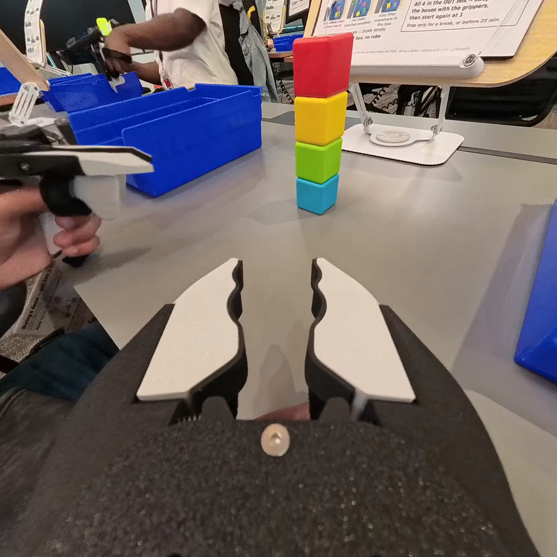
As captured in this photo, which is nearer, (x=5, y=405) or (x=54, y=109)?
(x=5, y=405)

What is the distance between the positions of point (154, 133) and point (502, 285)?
17.95 inches

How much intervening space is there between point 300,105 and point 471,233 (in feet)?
0.77

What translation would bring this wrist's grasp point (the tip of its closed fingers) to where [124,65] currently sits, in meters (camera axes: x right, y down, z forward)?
(-0.599, -0.822, 0.769)

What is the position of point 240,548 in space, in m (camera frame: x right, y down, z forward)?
(-0.006, 0.042, 0.037)

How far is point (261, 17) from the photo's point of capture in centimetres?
114.4

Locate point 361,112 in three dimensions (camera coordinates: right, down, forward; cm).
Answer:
(16.7, -33.5, 47.2)

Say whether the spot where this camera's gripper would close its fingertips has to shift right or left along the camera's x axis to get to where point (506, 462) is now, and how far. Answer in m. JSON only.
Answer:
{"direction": "right", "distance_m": 0.129}

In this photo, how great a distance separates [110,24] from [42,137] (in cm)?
78.2

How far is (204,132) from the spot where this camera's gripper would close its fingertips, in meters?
0.37

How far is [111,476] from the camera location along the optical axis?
0.144 ft

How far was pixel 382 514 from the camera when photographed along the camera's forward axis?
0.04m

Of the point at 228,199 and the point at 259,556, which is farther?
the point at 228,199

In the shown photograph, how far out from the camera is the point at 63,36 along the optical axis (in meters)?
2.56

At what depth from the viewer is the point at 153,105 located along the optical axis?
1.620 ft

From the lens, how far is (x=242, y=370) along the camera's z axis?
0.245 feet

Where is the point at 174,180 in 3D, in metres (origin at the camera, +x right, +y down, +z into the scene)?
(-0.176, -0.167, 0.395)

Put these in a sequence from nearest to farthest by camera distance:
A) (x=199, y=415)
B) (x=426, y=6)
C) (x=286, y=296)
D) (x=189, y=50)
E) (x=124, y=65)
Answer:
(x=199, y=415)
(x=286, y=296)
(x=426, y=6)
(x=124, y=65)
(x=189, y=50)

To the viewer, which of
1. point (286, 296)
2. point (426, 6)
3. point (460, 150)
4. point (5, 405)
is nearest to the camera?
point (286, 296)

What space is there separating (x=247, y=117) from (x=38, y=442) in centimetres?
55.1

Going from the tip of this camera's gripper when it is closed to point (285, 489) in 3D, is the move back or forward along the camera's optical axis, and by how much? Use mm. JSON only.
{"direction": "back", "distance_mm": 101}

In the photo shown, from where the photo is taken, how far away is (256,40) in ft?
3.80

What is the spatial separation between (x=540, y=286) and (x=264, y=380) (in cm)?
23.3

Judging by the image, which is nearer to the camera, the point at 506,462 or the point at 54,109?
the point at 506,462

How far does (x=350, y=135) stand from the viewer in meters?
0.51

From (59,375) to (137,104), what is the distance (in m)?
0.51

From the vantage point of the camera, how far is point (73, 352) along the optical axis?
0.35 meters
